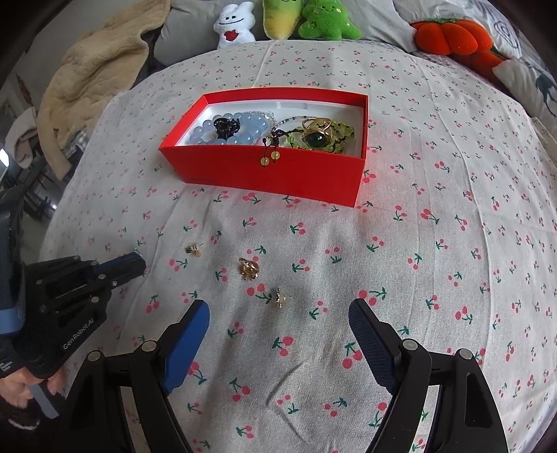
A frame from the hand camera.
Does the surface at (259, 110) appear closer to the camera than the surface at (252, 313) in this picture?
nope
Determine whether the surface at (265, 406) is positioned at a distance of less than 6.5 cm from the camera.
nope
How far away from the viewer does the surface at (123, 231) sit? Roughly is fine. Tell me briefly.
19 cm from the camera.
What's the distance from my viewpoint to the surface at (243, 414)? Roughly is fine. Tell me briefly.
Depth: 10 cm.
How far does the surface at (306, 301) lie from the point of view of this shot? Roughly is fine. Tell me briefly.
That's 14 cm.
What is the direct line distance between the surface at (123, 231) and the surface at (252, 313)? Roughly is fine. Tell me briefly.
That's roughly 17 cm.
